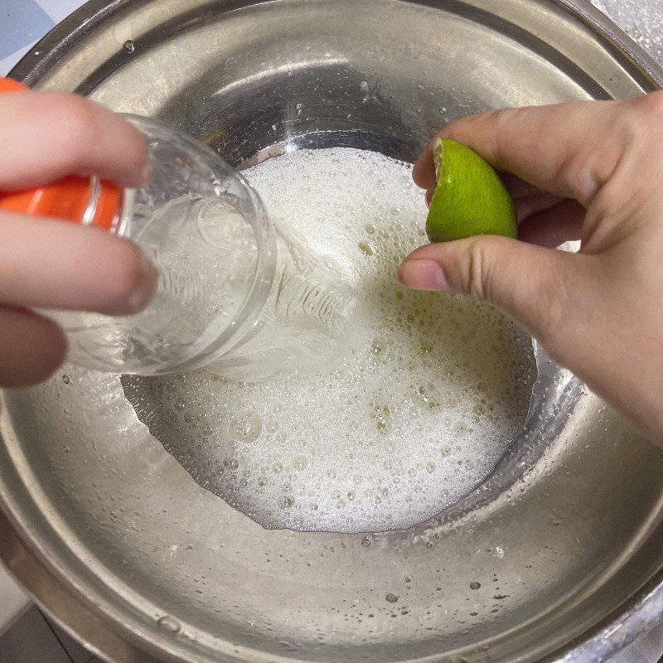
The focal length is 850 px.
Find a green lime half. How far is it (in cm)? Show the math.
Pixel: (467, 196)
Edges: (439, 138), (485, 234)
Span in pixels = √((485 - 439)² + (234 - 138)²) = 106 px
Real span ≈ 3.5 cm
Depth = focal length · real span / span in pixels = 850 · 3.5 / 106 = 28.1 cm
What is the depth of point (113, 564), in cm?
30.7
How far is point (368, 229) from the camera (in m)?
0.37
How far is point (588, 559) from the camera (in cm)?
31.1
